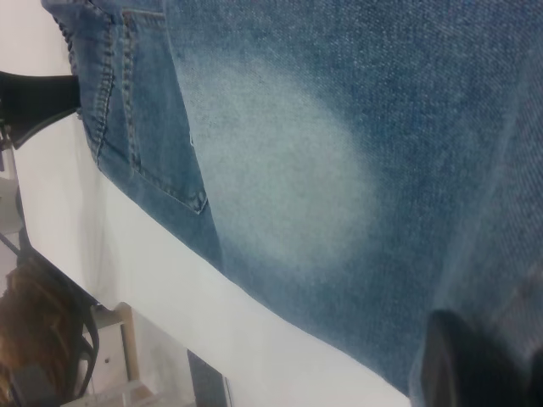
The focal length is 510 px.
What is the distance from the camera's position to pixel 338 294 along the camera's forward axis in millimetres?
225

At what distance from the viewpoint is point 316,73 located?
210mm

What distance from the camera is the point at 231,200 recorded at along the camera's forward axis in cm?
27.2

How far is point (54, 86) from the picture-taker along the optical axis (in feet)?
1.393

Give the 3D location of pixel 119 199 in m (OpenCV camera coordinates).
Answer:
(-0.136, -0.008, 0.475)

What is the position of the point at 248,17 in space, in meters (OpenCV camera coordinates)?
(-0.008, -0.084, 0.229)

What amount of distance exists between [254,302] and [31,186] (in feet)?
1.856

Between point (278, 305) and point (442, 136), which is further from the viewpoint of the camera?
point (278, 305)

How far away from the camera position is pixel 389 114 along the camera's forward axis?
0.192 m

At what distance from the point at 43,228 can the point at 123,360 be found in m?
2.560

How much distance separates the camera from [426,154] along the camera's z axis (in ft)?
0.612

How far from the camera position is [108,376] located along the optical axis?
3040 millimetres

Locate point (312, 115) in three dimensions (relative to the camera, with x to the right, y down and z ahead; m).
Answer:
(0.019, -0.039, 0.219)

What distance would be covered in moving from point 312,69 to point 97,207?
37.7 cm

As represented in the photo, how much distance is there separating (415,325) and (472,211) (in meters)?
0.051

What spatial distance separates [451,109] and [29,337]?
6.287 feet

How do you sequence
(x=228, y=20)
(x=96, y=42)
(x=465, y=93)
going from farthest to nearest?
(x=96, y=42)
(x=228, y=20)
(x=465, y=93)

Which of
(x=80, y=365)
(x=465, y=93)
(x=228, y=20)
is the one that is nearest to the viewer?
(x=465, y=93)

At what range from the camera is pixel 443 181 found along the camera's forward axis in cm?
18.5

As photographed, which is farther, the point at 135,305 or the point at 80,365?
the point at 80,365

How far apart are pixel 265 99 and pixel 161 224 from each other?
165mm

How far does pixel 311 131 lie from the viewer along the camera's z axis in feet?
0.728

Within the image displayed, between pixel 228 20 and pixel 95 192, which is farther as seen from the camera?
pixel 95 192
